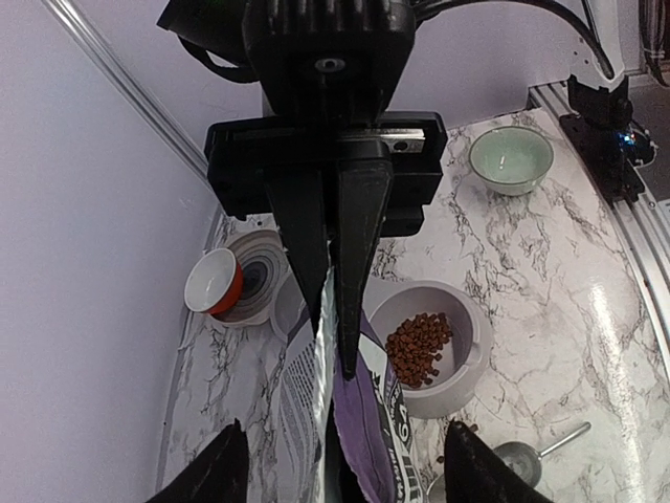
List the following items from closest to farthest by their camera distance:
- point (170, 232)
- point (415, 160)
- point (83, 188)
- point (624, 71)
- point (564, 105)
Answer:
point (415, 160), point (624, 71), point (83, 188), point (564, 105), point (170, 232)

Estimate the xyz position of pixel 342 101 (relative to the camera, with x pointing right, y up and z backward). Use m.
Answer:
(0.000, 0.046, -0.097)

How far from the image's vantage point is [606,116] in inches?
13.28

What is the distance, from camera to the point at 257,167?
0.127 metres

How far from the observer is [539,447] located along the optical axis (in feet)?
0.952

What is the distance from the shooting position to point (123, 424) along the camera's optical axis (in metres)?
0.454

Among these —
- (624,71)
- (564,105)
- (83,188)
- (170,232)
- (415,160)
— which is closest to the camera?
(415,160)

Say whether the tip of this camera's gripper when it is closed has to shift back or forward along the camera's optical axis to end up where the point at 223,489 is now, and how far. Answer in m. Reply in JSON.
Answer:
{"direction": "back", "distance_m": 0.020}

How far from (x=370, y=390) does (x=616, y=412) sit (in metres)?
0.315

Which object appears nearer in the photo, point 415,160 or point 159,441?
point 415,160

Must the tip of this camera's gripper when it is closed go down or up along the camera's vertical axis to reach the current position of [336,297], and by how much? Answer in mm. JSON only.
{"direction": "up", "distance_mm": 39}

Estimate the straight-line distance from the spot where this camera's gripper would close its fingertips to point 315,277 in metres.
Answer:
0.057

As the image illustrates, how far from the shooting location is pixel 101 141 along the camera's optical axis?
0.521 meters

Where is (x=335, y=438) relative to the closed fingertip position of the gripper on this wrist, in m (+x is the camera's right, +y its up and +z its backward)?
(-0.003, -0.001, -0.005)

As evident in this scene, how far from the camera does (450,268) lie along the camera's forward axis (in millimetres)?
453

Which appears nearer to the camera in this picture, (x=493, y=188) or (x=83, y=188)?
(x=493, y=188)

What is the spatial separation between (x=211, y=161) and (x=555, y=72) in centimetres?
70.9

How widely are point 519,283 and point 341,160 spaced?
0.356 metres

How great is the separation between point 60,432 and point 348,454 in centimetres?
51.1

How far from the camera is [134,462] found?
1.465 ft

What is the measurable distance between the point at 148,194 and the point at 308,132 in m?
0.620

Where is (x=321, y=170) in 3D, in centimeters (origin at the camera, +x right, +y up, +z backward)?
(-0.7, 3.3, -12.8)

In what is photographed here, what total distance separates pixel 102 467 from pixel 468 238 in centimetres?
64.9

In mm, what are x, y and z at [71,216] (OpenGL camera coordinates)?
(-436, 68, -454)

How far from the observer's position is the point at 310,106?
10.0 centimetres

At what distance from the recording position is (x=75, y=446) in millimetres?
366
